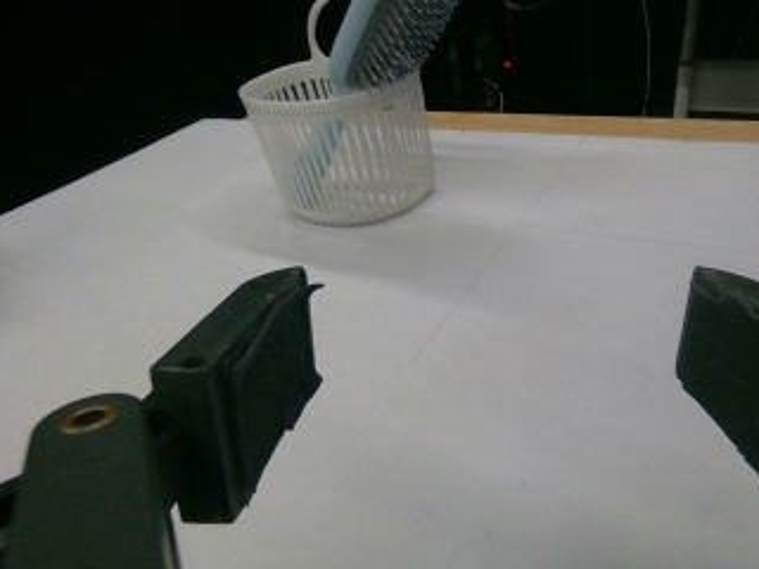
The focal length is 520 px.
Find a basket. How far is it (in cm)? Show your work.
Pixel: (342, 150)
Endpoints: (264, 151), (421, 84)
Span in pixels = √((421 - 264)² + (151 - 84)²) = 171 px
Physical span ≈ 11.9 cm
Depth = focal length · physical span / span in pixels = 520 · 11.9 / 171 = 36.2 cm
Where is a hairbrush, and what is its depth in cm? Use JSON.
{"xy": [387, 29], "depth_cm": 29.0}
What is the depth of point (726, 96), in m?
1.49
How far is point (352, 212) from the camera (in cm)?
36.3
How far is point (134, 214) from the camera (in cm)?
45.2
